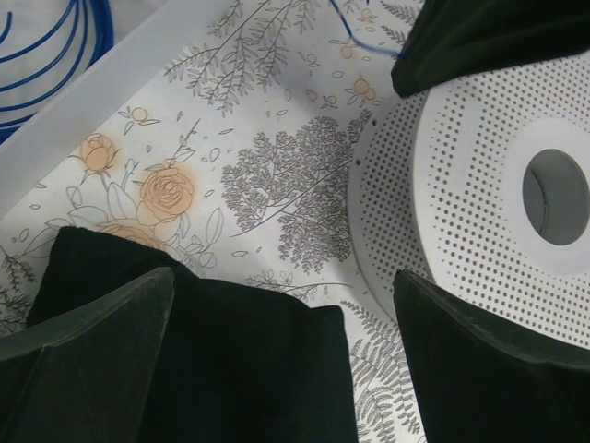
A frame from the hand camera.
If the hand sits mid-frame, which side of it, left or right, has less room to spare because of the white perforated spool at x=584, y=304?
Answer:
right
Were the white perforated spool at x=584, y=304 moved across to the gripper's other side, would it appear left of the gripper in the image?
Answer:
yes
